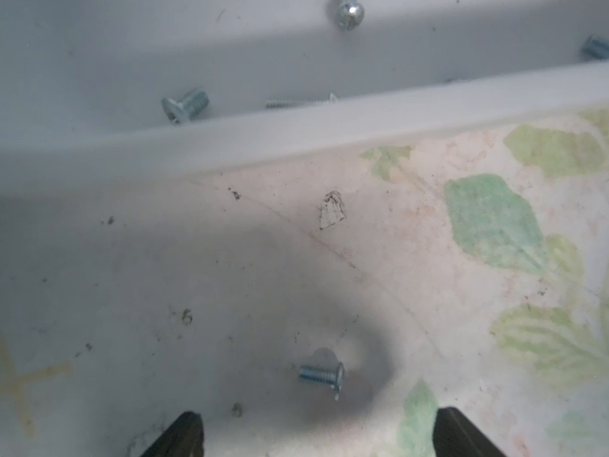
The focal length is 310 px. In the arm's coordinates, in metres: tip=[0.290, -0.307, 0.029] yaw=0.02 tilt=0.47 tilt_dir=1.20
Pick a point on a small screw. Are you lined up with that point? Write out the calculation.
Small screw: at (182, 110)
Where the gripper would land: (313, 382)
Offset right in the picture ≈ -0.041 m
Offset up in the picture ≈ 0.088 m
Picture right, in the arm's axes = (cos(yaw), sin(yaw)) = (cos(0.02), sin(0.02)) = (1.000, 0.020)
Picture up, in the arm's axes = (-sin(yaw), cos(yaw)) = (-0.020, 1.000)
Move = offset right × picture right + offset up × picture up = -0.041 × (1.000, 0.020) + 0.088 × (-0.020, 1.000) = (-0.043, 0.087) m
New position = tip + move = (0.290, -0.307) + (-0.043, 0.087) = (0.247, -0.220) m
Length of the move = √((-0.043)² + 0.087²) = 0.097 m
Lined up (within 0.02 m)? 0.097 ≥ 0.02, so no
